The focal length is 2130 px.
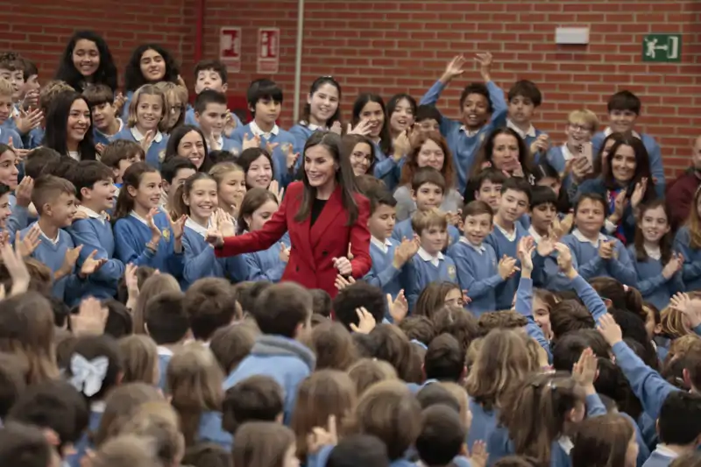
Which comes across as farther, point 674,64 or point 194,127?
point 674,64

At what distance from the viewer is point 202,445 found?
605 centimetres

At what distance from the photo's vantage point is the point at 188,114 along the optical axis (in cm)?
1530

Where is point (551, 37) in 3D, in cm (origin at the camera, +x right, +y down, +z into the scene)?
(170, -166, 1804)

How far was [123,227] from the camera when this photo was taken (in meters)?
11.6

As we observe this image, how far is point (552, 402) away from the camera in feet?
24.2

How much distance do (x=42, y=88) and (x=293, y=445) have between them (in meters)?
9.74

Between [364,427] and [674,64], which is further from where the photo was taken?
[674,64]

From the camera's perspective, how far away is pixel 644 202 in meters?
14.9

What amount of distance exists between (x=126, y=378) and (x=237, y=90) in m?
12.9

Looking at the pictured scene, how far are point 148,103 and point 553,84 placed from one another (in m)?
5.13

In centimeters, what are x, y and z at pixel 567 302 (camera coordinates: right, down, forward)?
(109, 35, 1069)

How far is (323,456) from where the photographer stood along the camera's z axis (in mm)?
6221

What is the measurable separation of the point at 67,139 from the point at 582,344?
5.37 meters

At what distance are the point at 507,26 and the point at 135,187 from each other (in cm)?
730

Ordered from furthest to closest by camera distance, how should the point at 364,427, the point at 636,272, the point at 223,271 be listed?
the point at 636,272 → the point at 223,271 → the point at 364,427

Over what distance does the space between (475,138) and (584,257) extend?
2301mm

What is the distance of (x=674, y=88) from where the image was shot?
685 inches

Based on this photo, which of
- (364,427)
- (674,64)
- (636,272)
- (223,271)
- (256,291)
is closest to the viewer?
(364,427)

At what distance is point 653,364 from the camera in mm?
9977

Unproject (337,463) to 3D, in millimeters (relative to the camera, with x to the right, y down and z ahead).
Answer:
(-33, 601, 5567)

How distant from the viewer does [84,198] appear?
11.4m

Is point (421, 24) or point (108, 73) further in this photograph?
point (421, 24)
